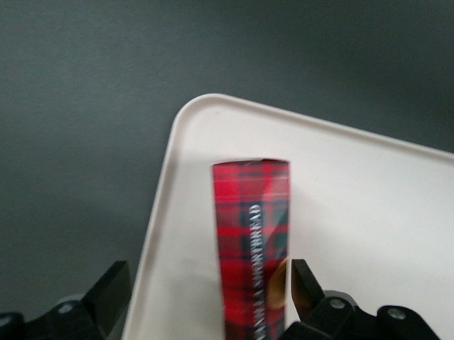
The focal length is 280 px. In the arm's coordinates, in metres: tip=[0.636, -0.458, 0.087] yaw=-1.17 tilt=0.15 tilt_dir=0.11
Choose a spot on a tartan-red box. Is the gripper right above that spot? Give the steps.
Tartan-red box: pixel (251, 241)
Going straight down, the gripper lands at: (210, 231)
Error right in the picture ≈ 0.024 m
Error up in the picture ≈ 0.016 m, ignoring height (the point only appears below the landing spot because of the viewpoint)
Picture right, in the arm's axes = (cos(yaw), sin(yaw)) = (cos(-1.17), sin(-1.17)) = (0.390, -0.921)
Picture up, in the arm's axes = (-sin(yaw), cos(yaw)) = (0.921, 0.390)
Move = error right * picture right + error up * picture up = 0.024 * (0.390, -0.921) + 0.016 * (0.921, 0.390) = (0.024, -0.016) m
New position = tip + move = (0.636, -0.458) + (0.024, -0.016) = (0.660, -0.474) m
Distance to move = sqrt(0.024^2 + (-0.016)^2) = 0.029 m
Lined up (within 0.02 m)? 0.029 >= 0.02, so no
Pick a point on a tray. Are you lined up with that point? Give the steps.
Tray: pixel (369, 198)
Going straight down, the gripper lands at: (210, 231)
Error right in the picture ≈ 0.143 m
Error up in the picture ≈ 0.027 m
Picture right, in the arm's axes = (cos(yaw), sin(yaw)) = (cos(-1.17), sin(-1.17)) = (0.390, -0.921)
Picture up, in the arm's axes = (-sin(yaw), cos(yaw)) = (0.921, 0.390)
Move = error right * picture right + error up * picture up = 0.143 * (0.390, -0.921) + 0.027 * (0.921, 0.390) = (0.081, -0.121) m
New position = tip + move = (0.636, -0.458) + (0.081, -0.121) = (0.717, -0.579) m
Distance to move = sqrt(0.081^2 + (-0.121)^2) = 0.146 m
Lined up (within 0.02 m)? 0.146 >= 0.02, so no
